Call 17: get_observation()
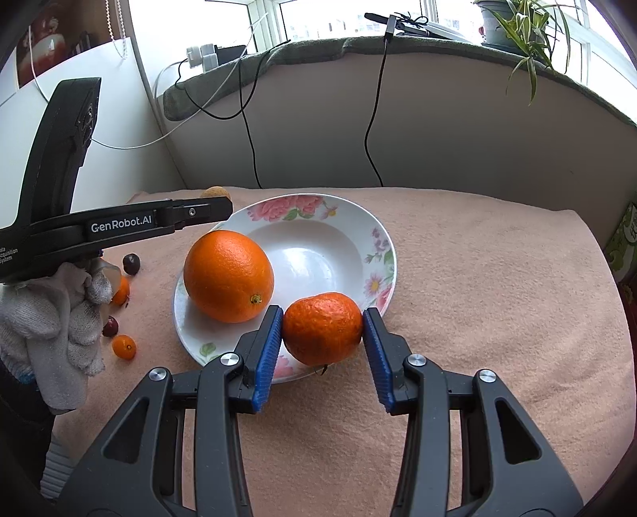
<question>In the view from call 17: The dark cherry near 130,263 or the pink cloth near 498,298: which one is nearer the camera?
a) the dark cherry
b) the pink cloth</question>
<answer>b</answer>
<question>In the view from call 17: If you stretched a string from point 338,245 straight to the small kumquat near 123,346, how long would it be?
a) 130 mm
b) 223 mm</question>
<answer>b</answer>
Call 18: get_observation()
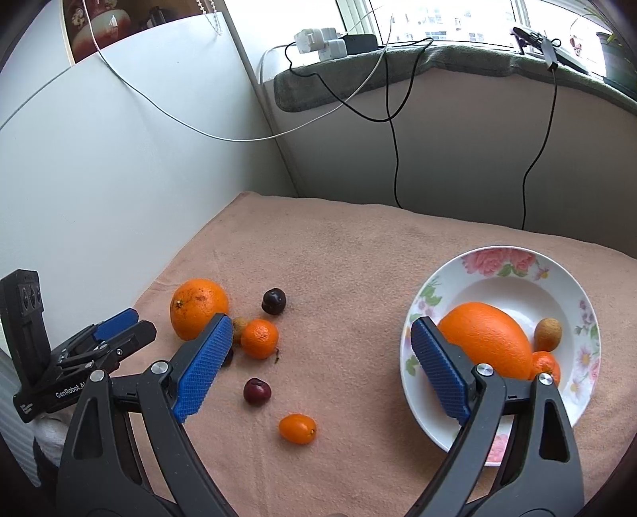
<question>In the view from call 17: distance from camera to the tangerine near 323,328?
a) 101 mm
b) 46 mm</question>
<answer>a</answer>
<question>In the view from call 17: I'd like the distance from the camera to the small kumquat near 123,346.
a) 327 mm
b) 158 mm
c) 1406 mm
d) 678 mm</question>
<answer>b</answer>
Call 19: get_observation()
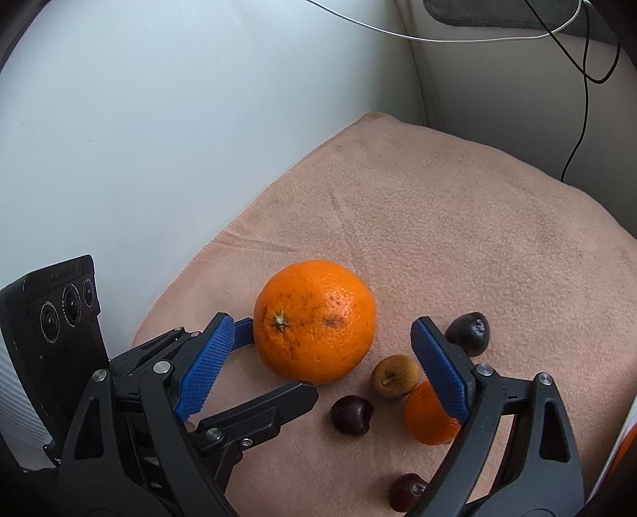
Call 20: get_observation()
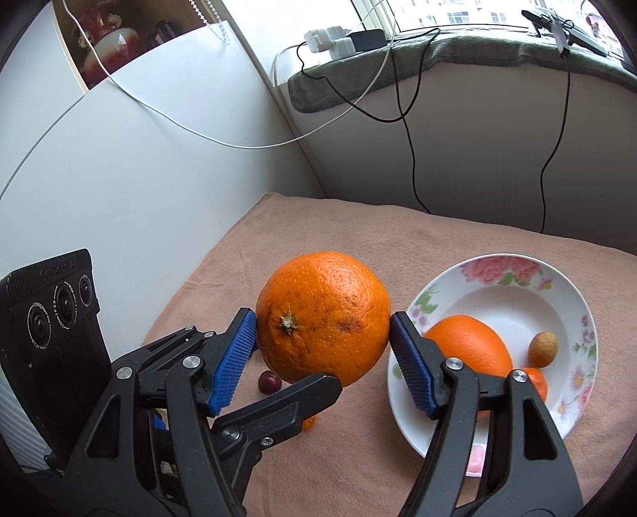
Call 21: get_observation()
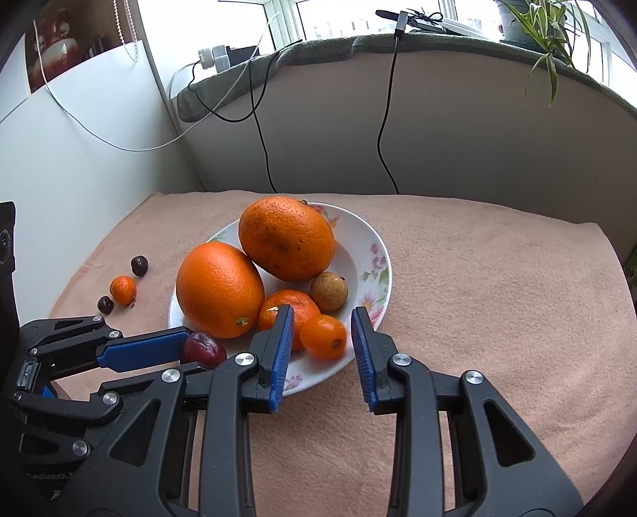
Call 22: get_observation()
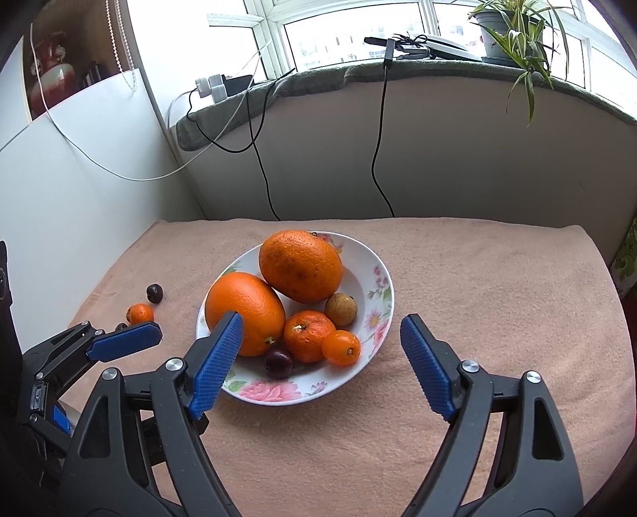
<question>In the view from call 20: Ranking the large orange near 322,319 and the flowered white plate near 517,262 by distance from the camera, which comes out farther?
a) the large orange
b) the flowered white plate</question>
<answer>b</answer>
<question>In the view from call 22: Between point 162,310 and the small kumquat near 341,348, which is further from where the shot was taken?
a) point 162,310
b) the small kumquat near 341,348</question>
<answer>a</answer>
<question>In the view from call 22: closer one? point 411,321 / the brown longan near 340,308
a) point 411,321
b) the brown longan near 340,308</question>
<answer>a</answer>
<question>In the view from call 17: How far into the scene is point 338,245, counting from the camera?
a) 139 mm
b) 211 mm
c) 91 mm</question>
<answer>b</answer>
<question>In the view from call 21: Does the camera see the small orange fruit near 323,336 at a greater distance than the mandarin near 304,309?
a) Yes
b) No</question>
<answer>b</answer>
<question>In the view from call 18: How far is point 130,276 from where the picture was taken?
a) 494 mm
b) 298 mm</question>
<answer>b</answer>
